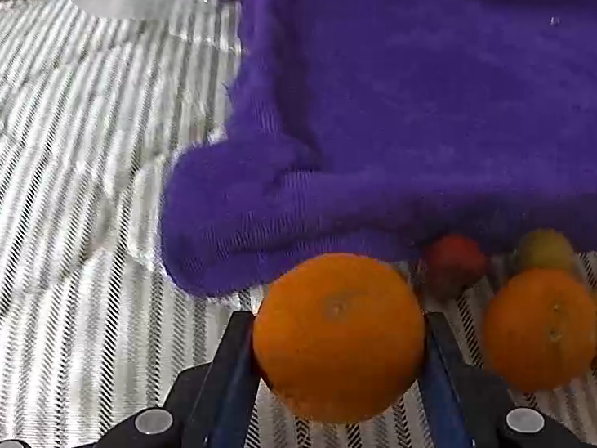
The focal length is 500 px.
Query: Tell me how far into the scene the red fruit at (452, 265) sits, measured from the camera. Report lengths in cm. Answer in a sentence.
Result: The red fruit at (452, 265) lies at roughly 16.8 centimetres from the camera.
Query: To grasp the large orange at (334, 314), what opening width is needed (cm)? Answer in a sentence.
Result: Width-wise, the large orange at (334, 314) comes in at 3.7 centimetres.
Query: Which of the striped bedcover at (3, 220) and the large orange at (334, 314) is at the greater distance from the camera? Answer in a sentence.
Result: Between the striped bedcover at (3, 220) and the large orange at (334, 314), the object deeper in the scene is the striped bedcover.
